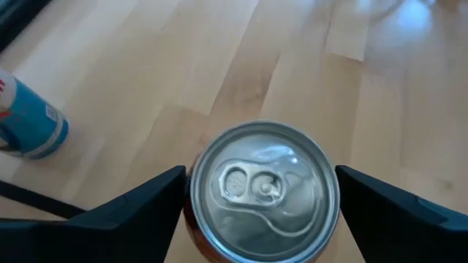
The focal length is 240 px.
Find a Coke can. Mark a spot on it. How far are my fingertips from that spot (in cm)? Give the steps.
Where the fingertips would meet: at (258, 175), depth ≈ 11.0 cm
Coke can: at (262, 209), depth ≈ 8.6 cm
Ahead = object depth - fingertip depth = 8.6 - 11.0 = -2.4 cm
Right of the fingertips ≈ -0.1 cm
Down from the fingertips ≈ 0.8 cm
Straight-line distance = sqrt(ahead^2 + right^2 + down^2) = sqrt((-2.4)^2 + (-0.1)^2 + 0.8^2) = 2.5 cm
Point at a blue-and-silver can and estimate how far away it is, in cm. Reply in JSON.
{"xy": [33, 121], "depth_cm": 18.3}
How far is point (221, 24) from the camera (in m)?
0.286
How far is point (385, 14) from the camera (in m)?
0.301
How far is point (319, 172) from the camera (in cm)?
9.2
